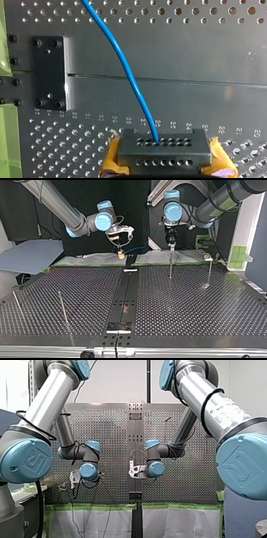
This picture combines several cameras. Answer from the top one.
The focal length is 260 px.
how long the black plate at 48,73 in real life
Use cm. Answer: Maybe 9.8cm.
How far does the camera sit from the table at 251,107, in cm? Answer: Roughly 30.1cm.
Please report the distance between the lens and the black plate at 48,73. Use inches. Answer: The black plate at 48,73 sits about 14.0in away.
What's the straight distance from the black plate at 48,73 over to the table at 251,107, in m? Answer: Roughly 0.266m in a straight line.
